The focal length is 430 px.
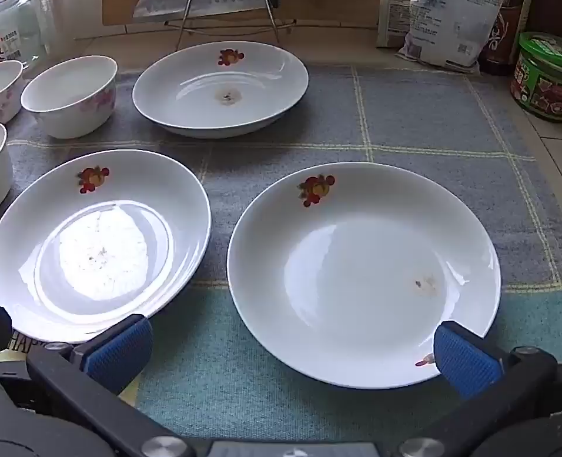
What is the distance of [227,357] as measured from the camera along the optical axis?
262mm

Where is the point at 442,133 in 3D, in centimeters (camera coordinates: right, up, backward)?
(16.1, 9.4, -40.9)

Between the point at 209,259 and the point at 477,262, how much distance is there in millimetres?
189

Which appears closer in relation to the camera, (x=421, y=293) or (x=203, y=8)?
(x=421, y=293)

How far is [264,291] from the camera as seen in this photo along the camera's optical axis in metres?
0.280

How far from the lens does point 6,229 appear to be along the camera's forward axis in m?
0.298

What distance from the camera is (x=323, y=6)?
0.472 m

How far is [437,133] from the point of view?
1.343 feet

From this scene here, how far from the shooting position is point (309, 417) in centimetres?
23.7

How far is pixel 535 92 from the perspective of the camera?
1.390 ft

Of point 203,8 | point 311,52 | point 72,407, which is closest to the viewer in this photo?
point 72,407

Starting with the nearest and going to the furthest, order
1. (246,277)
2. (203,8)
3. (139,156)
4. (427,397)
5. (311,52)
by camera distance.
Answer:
(427,397)
(246,277)
(139,156)
(203,8)
(311,52)

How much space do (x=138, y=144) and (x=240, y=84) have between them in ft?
0.437

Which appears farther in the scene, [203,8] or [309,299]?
[203,8]

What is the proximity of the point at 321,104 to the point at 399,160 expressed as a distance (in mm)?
112

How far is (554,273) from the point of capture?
11.60 inches

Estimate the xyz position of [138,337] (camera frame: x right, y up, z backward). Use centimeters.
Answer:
(-4.0, -3.1, -11.6)

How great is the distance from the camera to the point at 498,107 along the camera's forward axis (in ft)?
1.459

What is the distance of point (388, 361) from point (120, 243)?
20.9 cm

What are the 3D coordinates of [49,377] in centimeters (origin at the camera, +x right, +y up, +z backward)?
(-4.3, -2.8, -7.0)

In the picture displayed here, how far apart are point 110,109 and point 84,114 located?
0.036 meters

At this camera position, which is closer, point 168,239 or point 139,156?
point 168,239

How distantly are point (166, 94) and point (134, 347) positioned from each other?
0.384m
